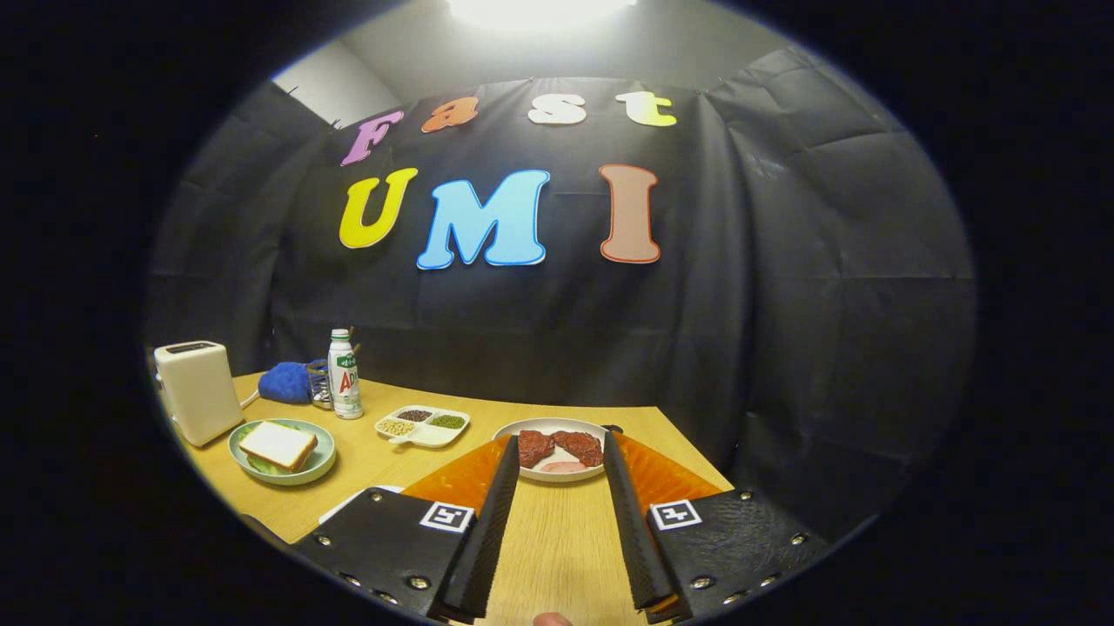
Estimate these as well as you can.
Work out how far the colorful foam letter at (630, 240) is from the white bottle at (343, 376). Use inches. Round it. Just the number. 28
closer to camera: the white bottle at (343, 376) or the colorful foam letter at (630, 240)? white bottle
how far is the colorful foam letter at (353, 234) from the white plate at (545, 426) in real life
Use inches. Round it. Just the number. 35
